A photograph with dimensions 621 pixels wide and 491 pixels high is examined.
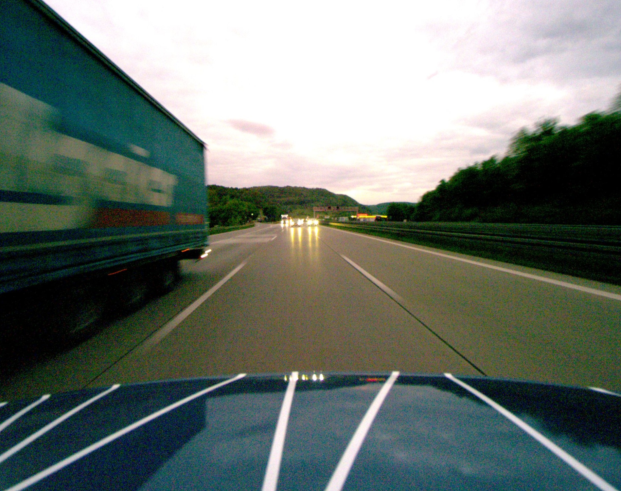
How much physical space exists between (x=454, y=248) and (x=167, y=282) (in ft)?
39.6

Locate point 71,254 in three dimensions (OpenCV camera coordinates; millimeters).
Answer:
(-2924, 101, 3503)

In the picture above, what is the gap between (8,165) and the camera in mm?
2693

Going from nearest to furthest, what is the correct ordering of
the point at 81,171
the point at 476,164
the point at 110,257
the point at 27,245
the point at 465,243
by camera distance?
1. the point at 27,245
2. the point at 81,171
3. the point at 110,257
4. the point at 465,243
5. the point at 476,164

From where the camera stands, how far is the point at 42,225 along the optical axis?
309cm

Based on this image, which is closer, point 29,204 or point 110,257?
point 29,204

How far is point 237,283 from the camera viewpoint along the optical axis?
25.8 feet

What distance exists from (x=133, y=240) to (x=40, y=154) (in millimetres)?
2093

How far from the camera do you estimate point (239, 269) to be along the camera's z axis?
33.9 feet

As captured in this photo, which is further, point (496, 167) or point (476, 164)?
point (476, 164)

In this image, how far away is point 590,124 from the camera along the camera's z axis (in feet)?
144

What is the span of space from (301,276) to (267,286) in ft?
4.65

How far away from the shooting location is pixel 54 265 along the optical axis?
3270 mm

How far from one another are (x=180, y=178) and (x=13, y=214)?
4.36 metres

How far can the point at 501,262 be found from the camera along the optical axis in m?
10.3

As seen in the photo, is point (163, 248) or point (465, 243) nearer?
point (163, 248)

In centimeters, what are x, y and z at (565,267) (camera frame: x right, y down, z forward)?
(717, 57, 888)

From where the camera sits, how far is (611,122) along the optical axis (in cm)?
3807

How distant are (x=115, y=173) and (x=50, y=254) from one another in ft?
5.65

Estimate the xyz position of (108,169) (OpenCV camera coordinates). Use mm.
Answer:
(-3050, -1139, 4250)

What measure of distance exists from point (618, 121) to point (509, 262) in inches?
1715

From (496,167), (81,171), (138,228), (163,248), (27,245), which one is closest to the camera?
(27,245)

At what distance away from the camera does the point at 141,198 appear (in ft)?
17.0
